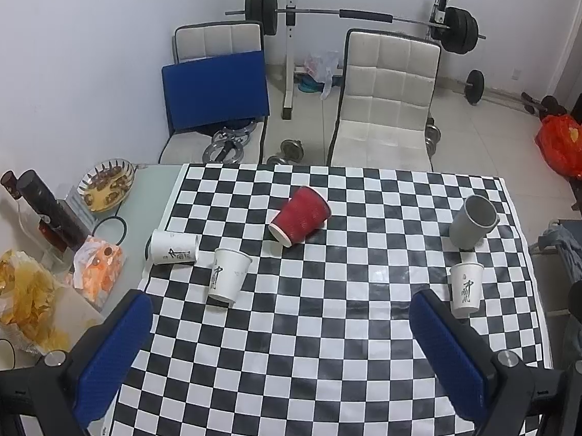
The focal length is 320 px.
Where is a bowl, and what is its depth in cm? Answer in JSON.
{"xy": [108, 185], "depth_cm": 75.5}
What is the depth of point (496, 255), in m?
0.60
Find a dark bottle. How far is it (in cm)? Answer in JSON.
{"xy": [46, 205], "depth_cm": 49.2}
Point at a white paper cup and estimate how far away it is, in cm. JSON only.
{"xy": [173, 248], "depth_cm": 59.0}
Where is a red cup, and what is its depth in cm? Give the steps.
Location: (301, 214)
Opposite edges: (279, 243), (320, 195)
Size in the image = sqrt((320 - 279)^2 + (243 - 195)^2) = 63 px
Actual size: about 12.4 cm
Depth = focal length * actual size / size in the image = 320 * 12.4 / 63 = 63.0 cm
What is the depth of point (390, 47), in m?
1.11
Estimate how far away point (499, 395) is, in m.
0.06
